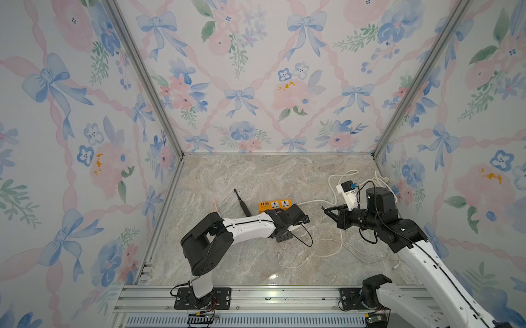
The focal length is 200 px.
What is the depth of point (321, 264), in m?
0.84
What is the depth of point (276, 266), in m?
0.83
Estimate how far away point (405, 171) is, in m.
1.02
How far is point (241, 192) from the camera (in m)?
1.06
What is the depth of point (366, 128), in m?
1.13
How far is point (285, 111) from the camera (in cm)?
104.8
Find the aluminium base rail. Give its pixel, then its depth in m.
(333, 306), 0.742 m
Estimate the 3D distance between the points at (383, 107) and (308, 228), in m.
0.71
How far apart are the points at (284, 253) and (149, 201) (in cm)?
66.3
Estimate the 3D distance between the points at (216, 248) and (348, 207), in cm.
41.9
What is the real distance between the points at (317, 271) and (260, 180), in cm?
51.9
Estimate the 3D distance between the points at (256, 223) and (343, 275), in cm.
48.5
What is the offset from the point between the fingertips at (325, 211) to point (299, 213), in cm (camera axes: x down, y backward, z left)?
0.0, 3.3, 9.8
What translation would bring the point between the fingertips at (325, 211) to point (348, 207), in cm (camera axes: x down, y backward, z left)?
-3.0, 9.1, -4.4
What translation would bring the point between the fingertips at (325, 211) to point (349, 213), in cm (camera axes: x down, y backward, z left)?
-0.9, 9.4, -4.9
